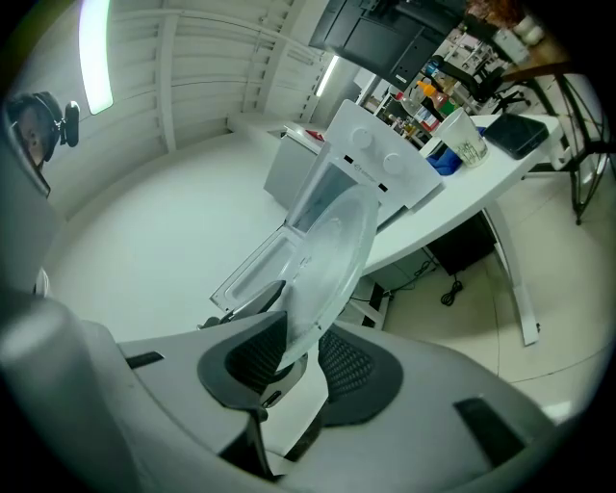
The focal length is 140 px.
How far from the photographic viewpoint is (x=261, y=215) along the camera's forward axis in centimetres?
123.8

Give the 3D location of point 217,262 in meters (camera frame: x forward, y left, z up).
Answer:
(0.918, 0.624, -0.129)

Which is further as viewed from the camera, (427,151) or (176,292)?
(176,292)

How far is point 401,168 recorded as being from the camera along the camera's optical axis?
9.33 inches

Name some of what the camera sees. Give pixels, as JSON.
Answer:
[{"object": "plate", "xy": [334, 246]}]

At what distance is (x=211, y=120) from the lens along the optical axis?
1.506m

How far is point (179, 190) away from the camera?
3.448 ft

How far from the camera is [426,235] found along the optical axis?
205 mm

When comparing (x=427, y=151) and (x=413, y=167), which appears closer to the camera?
(x=413, y=167)

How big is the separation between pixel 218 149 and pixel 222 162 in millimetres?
332

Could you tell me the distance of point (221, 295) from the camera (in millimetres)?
369

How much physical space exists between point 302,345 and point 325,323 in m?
0.024

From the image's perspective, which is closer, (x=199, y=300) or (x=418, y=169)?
(x=418, y=169)

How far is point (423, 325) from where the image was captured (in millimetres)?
702

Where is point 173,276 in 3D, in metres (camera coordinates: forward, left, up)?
(0.749, 0.874, -0.217)

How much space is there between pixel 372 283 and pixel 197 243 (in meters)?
1.504

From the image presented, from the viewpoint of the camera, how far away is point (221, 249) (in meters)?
0.973

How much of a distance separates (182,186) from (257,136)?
3.961 feet
